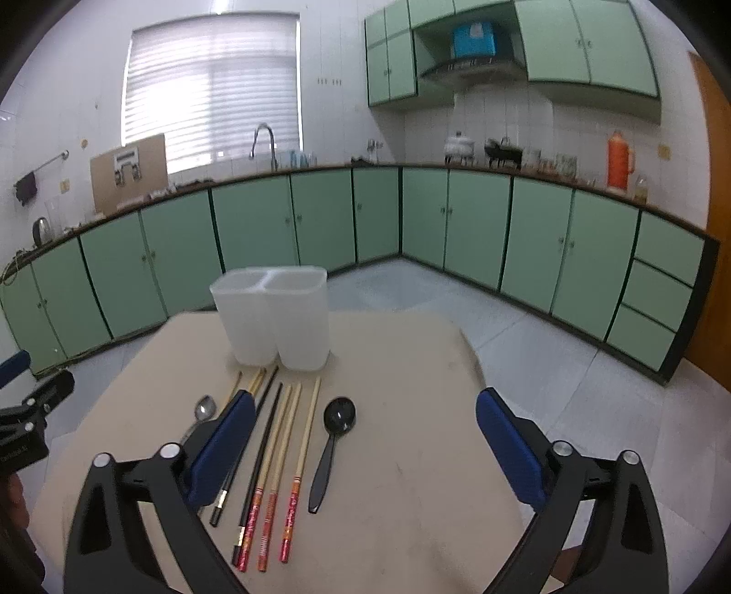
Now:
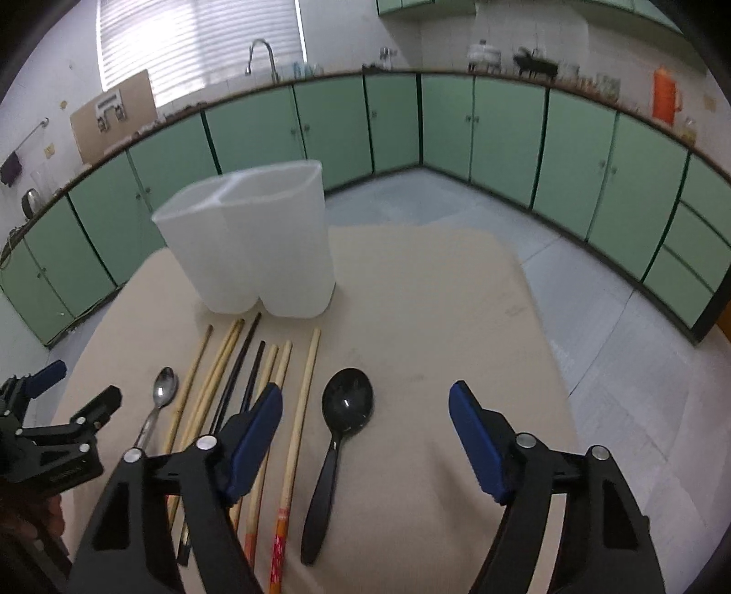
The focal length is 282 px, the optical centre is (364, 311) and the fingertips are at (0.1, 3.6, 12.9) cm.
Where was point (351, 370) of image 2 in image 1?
[342, 398]
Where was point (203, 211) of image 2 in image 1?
[252, 293]
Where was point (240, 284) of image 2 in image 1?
[267, 345]
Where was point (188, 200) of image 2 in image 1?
[238, 282]
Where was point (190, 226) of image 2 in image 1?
[240, 302]
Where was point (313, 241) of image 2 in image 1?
[319, 322]
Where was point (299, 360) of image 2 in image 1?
[307, 394]
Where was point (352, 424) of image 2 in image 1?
[343, 428]
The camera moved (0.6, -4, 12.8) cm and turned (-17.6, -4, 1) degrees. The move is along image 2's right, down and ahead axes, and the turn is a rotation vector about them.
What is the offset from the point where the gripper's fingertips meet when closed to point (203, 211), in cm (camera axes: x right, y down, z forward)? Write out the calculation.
Match in image 1: (252, 293)
Lens distortion: too large to triangulate
Depth ≈ 16.4 cm
Right of the camera ≈ -11.3 cm
Down from the camera ≈ -7.0 cm
Offset = (right, down, depth) - fingertips = (-11.3, -7.0, 16.4) - (0.1, 3.6, 12.9) = (-11.4, -10.6, 3.5) cm
Between the fingers? no
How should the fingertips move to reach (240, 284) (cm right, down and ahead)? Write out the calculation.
Match in image 1: (267, 345)
Lens distortion: small
With the camera's turn undone = (267, 345) rotated by (17.6, 4, -1) degrees = (288, 259)
Shift in x = 288 - 240 = 48 px
Pixels from centre = 288 - 364 = -76 px
Depth = (focal length * move right - pixels from centre * move ahead) / shift = (282 * 0.6 - (-76) * 12.8) / 48 = (169.2 - (-972.8)) / 48 = 1142 / 48 = 23.8 cm
Right of the camera ≈ -11.4 cm
Down from the camera ≈ -2.4 cm
Offset = (right, down, depth) - fingertips = (-11.4, -2.4, 23.8) - (0.1, 3.6, 12.9) = (-11.5, -6.0, 10.9) cm
Between the fingers? no
